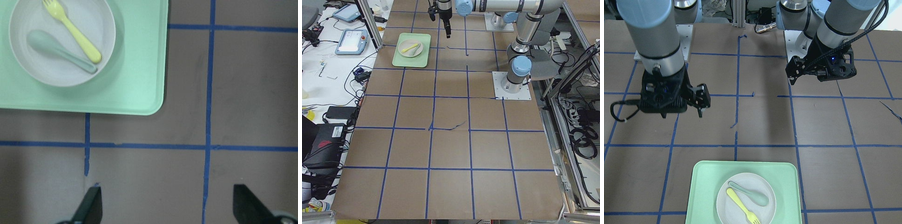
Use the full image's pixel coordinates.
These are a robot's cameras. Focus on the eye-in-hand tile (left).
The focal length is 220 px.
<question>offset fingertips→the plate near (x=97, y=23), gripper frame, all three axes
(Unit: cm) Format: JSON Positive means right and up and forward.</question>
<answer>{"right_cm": -11.5, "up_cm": 20.1, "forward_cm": 27.8}</answer>
